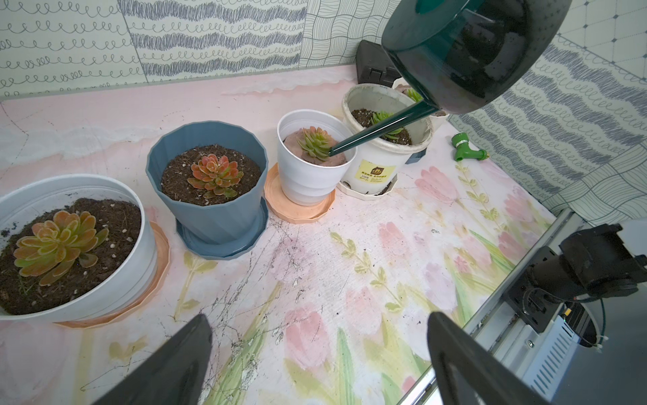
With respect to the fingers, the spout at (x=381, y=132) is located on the right.
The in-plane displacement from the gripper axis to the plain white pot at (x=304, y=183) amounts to 2.3 centimetres to the left and 5.2 centimetres down.
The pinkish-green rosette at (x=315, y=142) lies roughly 29.0 centimetres from the fingertips.
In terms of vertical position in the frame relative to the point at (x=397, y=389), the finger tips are further up.
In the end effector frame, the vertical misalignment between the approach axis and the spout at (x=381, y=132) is 1.8 centimetres up.
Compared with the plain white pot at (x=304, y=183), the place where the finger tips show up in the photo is lower.
